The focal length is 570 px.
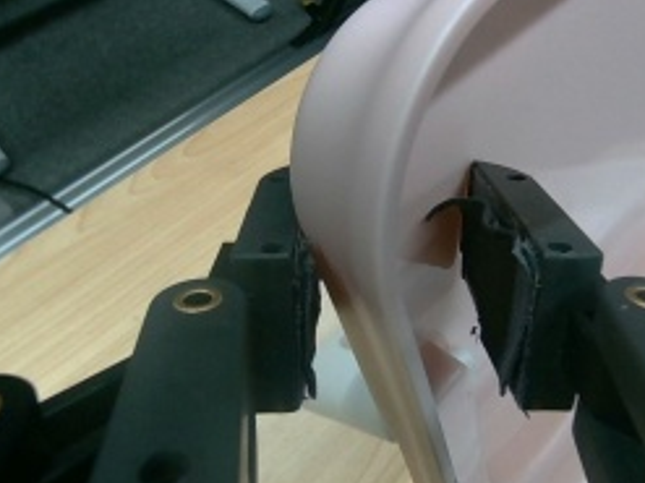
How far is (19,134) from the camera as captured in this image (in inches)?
54.73

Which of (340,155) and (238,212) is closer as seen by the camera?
(340,155)

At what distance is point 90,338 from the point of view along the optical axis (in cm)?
34.3

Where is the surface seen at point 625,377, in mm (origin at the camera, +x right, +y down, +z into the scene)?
(34, 15, 62)

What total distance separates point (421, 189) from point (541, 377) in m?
0.040

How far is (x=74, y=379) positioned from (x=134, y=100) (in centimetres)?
123.4

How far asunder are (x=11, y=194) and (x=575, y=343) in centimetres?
141.5

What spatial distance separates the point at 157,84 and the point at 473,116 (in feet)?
4.841

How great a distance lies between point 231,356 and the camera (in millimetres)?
65

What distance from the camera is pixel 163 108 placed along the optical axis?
1.420 m

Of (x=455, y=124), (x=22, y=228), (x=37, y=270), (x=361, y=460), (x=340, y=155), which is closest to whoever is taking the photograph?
(x=340, y=155)

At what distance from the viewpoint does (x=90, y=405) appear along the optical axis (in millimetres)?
70

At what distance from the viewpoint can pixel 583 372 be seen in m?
0.075

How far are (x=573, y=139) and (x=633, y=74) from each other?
0.102 ft

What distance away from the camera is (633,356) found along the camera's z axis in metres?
0.061

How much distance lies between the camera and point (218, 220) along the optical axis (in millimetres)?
387

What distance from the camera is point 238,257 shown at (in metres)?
0.082

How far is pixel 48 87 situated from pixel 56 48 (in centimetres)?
15.7

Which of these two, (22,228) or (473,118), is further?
(22,228)

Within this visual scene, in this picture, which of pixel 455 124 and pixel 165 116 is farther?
pixel 165 116

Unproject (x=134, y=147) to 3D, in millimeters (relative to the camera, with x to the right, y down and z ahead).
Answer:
(-439, -222, 1352)

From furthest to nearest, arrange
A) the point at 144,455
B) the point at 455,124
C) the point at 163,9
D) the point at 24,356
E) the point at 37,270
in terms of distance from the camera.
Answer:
the point at 163,9, the point at 37,270, the point at 24,356, the point at 455,124, the point at 144,455

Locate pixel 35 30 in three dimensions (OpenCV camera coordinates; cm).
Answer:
(-80.2, -59.4, 161.1)
